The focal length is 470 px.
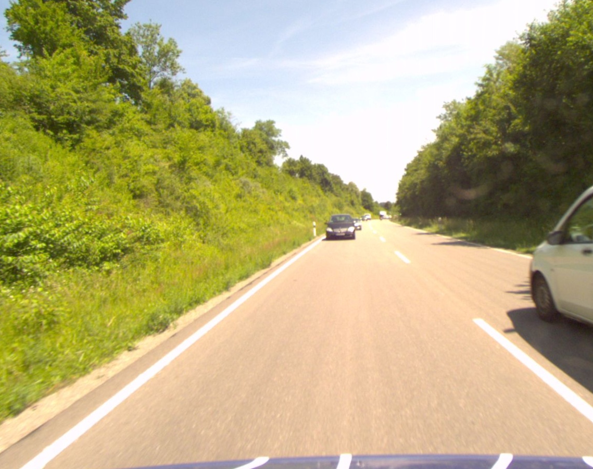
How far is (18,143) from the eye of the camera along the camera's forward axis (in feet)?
68.6

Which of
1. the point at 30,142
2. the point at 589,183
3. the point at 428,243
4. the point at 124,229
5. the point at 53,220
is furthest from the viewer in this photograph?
the point at 428,243

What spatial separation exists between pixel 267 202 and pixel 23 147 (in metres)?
29.6

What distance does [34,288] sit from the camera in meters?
11.5

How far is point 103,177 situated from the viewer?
2250cm

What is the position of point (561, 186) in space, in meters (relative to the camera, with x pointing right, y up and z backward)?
(13.10, 2.34, -21.88)

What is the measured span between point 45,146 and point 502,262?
19568mm

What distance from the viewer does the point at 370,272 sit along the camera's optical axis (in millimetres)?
13074

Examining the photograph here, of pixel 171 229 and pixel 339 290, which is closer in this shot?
pixel 339 290

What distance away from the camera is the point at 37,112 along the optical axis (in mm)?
24222

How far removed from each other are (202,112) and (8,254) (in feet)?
167

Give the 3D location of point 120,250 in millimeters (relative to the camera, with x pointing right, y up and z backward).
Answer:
(-5275, -495, -15299)

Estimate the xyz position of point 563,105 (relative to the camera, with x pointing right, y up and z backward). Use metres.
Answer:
(12.04, 5.78, -19.89)

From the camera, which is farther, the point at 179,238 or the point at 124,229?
the point at 179,238

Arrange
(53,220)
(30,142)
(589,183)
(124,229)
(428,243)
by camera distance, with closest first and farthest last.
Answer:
(53,220) → (124,229) → (589,183) → (30,142) → (428,243)

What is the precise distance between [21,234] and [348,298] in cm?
784

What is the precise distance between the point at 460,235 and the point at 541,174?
6.05 m

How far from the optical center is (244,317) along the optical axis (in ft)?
26.5

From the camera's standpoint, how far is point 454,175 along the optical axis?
48245mm

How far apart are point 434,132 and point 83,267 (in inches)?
1850

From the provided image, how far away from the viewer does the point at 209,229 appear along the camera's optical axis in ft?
83.3

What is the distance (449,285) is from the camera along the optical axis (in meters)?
10.2

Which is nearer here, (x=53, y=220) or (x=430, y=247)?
(x=53, y=220)
